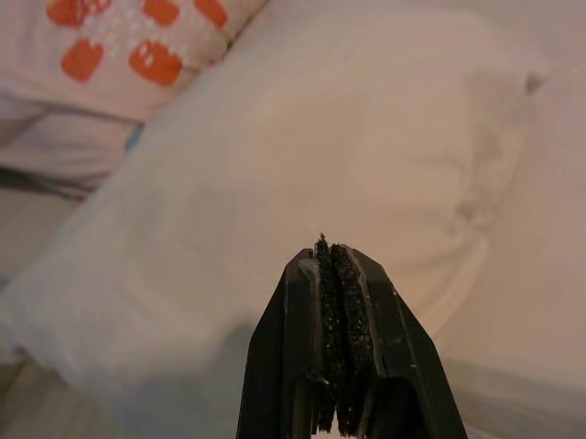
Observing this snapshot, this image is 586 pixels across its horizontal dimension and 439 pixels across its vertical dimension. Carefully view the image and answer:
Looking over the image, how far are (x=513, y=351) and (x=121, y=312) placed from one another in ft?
1.14

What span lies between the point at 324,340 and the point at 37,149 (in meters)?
0.52

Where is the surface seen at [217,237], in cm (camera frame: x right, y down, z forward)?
(-5.2, 1.7, 26.0)

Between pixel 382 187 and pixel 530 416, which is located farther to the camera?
pixel 530 416

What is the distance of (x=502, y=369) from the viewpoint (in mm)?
344

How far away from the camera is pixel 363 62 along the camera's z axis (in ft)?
1.13

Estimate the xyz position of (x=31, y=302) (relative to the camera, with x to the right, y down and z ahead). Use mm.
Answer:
(-203, 69, 288)

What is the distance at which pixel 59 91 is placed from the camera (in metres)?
0.44

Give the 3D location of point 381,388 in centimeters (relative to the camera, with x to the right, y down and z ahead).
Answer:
(1.6, 3.1, 6.6)

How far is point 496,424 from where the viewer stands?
1.246 feet

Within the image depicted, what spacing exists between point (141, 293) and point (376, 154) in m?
0.20

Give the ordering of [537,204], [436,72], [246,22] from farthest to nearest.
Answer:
[246,22] > [537,204] > [436,72]

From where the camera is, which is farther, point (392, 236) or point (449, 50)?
point (449, 50)

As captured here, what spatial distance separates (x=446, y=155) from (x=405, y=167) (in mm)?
41

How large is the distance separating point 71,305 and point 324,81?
0.27m

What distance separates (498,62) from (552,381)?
31.4 centimetres

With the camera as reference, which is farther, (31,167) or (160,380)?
(31,167)

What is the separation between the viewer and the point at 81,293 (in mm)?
272

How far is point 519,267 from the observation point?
1.308ft

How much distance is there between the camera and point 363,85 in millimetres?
325

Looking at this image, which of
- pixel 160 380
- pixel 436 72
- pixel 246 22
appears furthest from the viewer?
pixel 246 22

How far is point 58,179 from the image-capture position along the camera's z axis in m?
0.48

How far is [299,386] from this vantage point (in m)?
0.07
